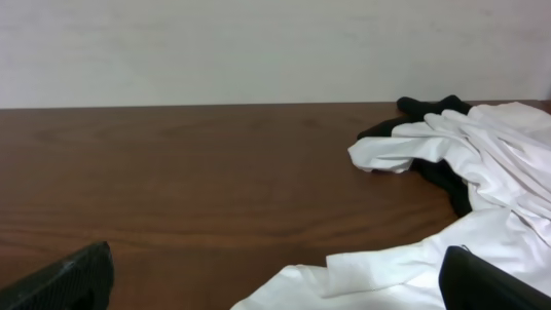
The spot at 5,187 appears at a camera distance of 39.8 centimetres.
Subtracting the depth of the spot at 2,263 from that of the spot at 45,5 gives 20.2 centimetres.
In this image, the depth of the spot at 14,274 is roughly 29.2 centimetres.
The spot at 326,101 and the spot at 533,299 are 56.3 centimetres apart.
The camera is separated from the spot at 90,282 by 8.6 centimetres.
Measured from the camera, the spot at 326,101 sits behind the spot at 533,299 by 54.7 centimetres.
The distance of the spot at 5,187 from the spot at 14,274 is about 15.7 centimetres.
